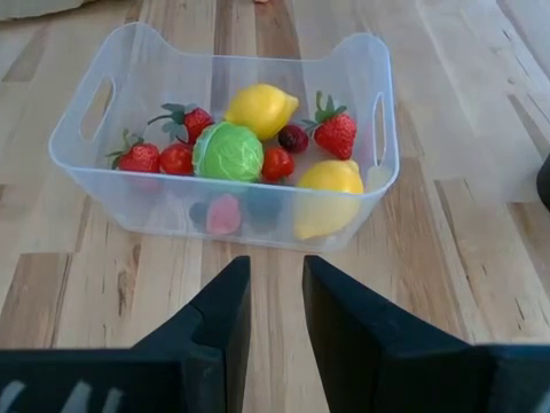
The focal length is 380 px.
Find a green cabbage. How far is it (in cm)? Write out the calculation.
Pixel: (229, 152)
Edge pixels: (194, 147), (262, 155)
Size in pixels = sqrt((262 - 194)^2 + (155 - 147)^2) = 68 px
Actual size: about 4.8 cm
Depth = focal length * actual size / size in pixels = 380 * 4.8 / 68 = 26.8 cm
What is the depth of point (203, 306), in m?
0.073
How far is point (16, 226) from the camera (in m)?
0.279
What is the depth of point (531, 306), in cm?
23.3
